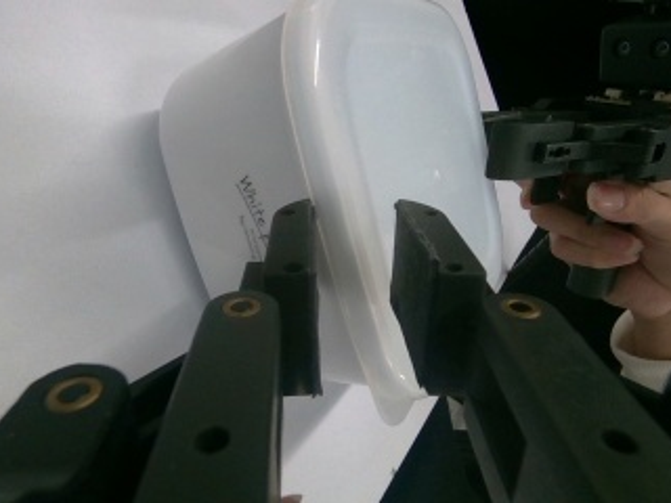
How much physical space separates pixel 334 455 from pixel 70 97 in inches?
6.26

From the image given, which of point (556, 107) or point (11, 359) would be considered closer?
point (11, 359)

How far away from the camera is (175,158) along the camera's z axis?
13.6 cm

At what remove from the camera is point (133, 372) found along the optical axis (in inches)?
4.99

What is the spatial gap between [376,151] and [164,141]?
0.222 feet

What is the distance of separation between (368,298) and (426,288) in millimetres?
25

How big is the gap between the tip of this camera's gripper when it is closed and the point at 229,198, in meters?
0.037

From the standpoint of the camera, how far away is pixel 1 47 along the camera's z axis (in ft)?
0.385

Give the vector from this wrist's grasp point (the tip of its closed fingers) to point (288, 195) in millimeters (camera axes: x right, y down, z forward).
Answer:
(-14, -9, 2)

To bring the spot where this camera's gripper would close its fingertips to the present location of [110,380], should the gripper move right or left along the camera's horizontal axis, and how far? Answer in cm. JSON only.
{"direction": "left", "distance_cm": 3.1}

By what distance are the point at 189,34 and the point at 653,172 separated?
0.197 m

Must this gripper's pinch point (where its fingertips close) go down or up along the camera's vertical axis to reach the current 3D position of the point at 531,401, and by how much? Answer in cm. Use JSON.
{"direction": "down", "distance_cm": 2.3}

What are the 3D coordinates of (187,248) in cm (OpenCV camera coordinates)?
(-4.9, -0.1, 15.1)

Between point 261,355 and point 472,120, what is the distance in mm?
155

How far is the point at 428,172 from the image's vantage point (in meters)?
0.150

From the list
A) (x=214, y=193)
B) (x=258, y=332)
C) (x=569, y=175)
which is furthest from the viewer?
(x=569, y=175)

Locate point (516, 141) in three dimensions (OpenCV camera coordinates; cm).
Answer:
(7.5, -4.6, 19.1)

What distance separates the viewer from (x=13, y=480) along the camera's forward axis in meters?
0.044

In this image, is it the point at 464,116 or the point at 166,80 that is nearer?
the point at 166,80

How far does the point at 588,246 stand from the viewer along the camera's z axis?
0.810 ft

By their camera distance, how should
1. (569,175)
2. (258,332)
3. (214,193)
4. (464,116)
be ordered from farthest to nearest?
(569,175) → (464,116) → (214,193) → (258,332)

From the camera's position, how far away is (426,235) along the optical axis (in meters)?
0.090

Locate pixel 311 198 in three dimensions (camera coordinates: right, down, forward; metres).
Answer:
(-0.006, -0.012, 0.103)

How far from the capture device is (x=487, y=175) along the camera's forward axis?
19.5cm

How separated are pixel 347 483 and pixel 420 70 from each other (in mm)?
161

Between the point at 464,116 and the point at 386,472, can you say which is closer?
the point at 464,116

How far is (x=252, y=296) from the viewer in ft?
0.246
